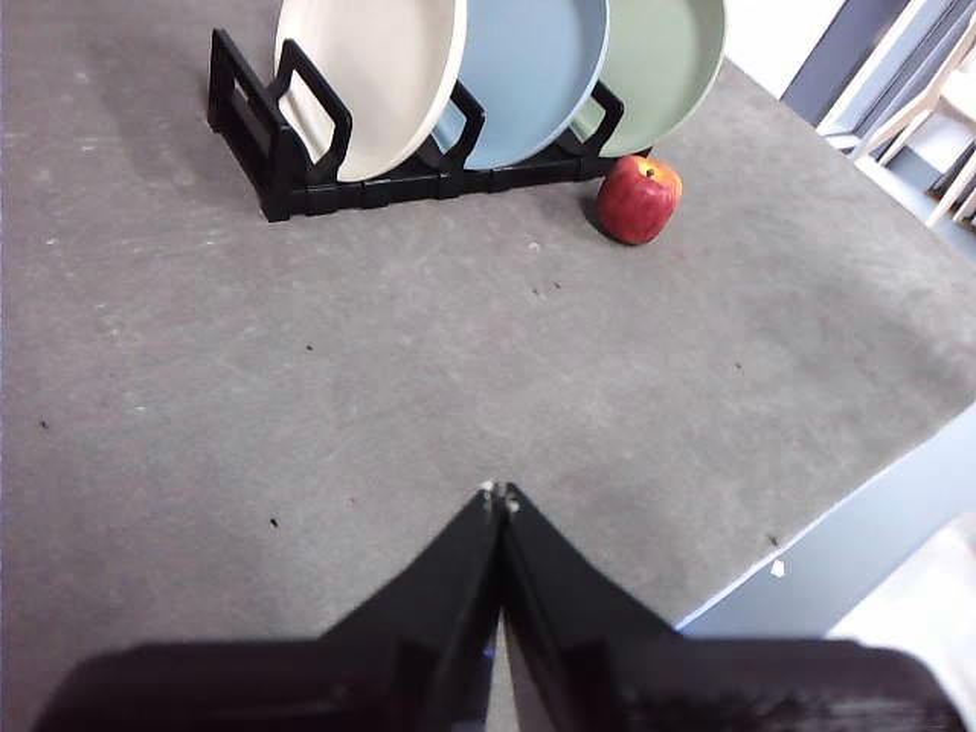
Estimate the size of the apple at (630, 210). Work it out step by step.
True size ≈ 7.4 cm
Edges: (617, 238), (656, 161)
Size in the image = sqrt((656 - 617)^2 + (238 - 161)^2) = 86 px
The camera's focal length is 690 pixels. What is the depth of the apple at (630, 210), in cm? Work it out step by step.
Depth = focal length * true size / size in the image = 690 * 7.4 / 86 = 59.4 cm
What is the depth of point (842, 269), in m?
0.748
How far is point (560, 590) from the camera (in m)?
0.090
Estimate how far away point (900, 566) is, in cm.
48.2
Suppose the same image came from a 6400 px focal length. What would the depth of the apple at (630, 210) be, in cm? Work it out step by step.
Depth = focal length * true size / size in the image = 6400 * 7.4 / 86 = 550.7 cm
